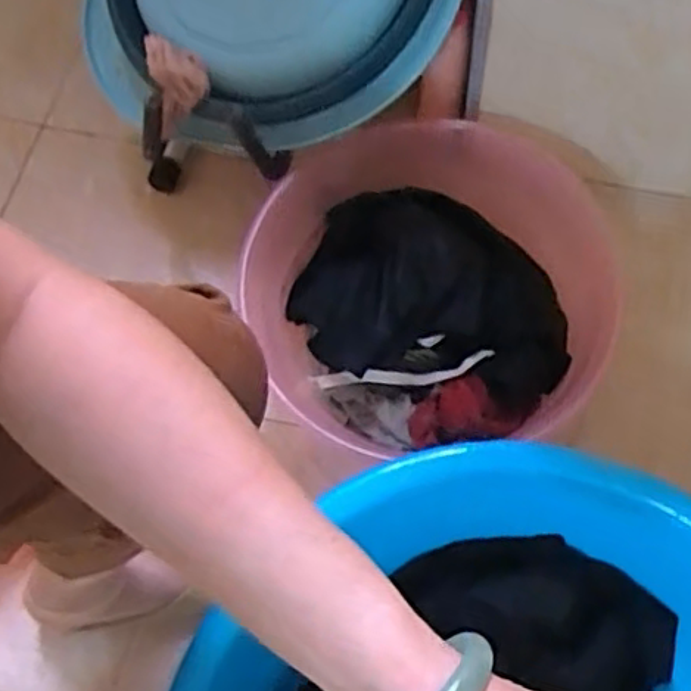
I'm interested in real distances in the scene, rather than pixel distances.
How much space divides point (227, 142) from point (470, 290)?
10.64 inches

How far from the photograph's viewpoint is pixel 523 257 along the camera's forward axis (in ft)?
2.642

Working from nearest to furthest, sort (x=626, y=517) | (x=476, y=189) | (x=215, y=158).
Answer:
(x=626, y=517), (x=476, y=189), (x=215, y=158)

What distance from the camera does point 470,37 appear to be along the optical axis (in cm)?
78.8

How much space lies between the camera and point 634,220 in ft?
2.897

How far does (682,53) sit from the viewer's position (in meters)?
0.709

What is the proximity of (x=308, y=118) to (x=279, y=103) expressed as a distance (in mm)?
30

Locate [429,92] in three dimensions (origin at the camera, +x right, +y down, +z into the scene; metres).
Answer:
(0.089, -0.268, 0.862)

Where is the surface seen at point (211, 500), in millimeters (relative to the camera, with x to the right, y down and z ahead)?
(-51, 59, 323)

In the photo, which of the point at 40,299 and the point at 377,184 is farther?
the point at 377,184

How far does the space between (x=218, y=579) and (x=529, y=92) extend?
24.81 inches

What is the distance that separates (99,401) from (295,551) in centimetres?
9.5

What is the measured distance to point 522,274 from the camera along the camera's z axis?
2.615ft

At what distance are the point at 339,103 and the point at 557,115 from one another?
23.2 cm

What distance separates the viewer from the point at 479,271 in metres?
0.771

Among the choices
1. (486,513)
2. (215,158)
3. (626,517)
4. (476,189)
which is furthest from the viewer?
(215,158)

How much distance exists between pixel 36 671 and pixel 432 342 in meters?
0.461

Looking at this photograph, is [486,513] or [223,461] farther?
[486,513]

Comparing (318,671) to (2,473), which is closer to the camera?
(318,671)

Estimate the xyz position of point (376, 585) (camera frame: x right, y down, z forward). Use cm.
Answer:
(1.2, 9.2, 32.2)

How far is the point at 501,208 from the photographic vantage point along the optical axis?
0.799 meters

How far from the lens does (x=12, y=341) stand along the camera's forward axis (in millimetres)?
329

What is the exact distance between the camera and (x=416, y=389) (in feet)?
2.553
